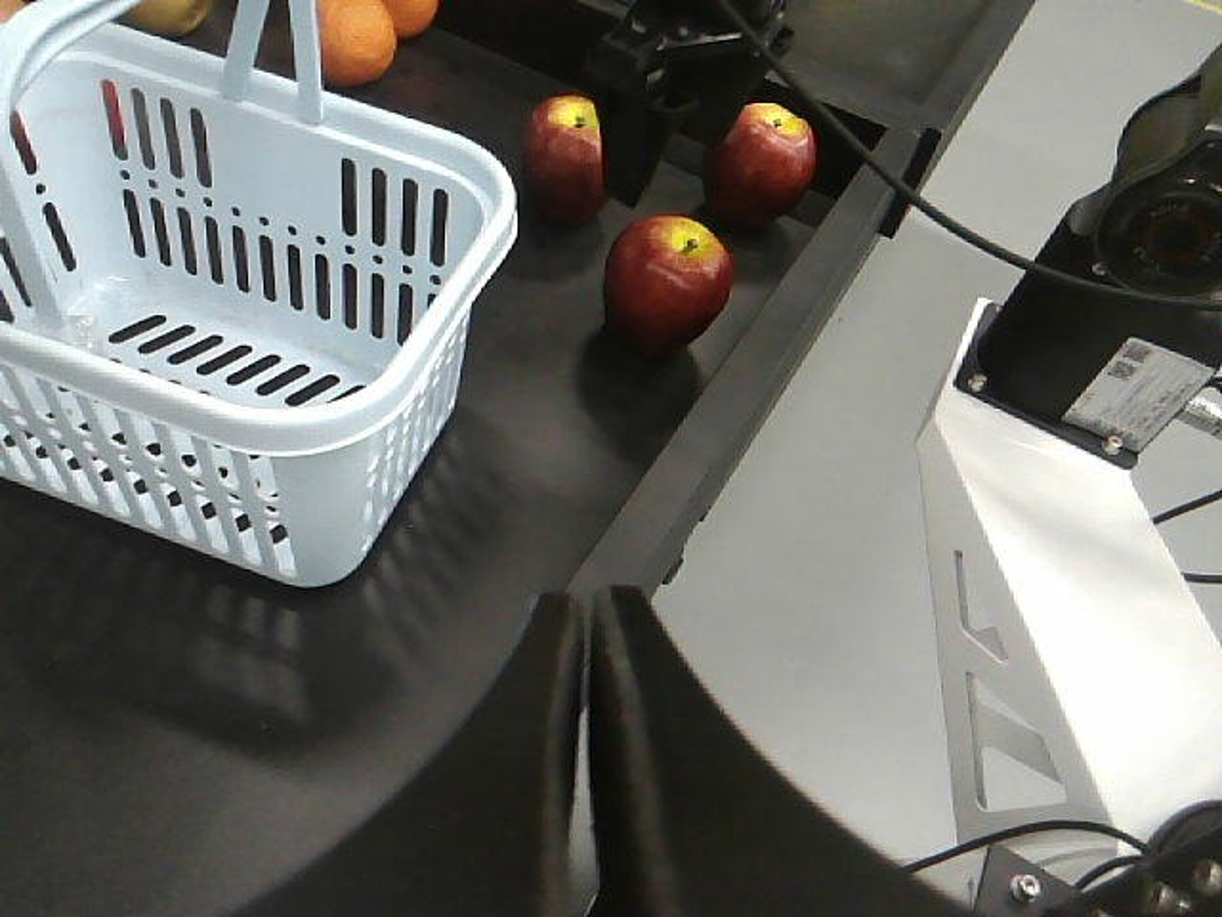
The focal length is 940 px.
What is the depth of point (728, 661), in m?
1.229
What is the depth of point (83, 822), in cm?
36.5
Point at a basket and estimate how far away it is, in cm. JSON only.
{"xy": [243, 276], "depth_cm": 53.9}
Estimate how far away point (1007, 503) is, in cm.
45.5
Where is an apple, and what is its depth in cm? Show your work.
Location: (669, 272)
Endpoints: (614, 331), (711, 233)
Size in the image = sqrt((711 - 614)^2 + (331 - 233)^2) = 138 px
Actual size: about 8.1 cm
Depth = focal length * actual size / size in the image = 940 * 8.1 / 138 = 55.2 cm
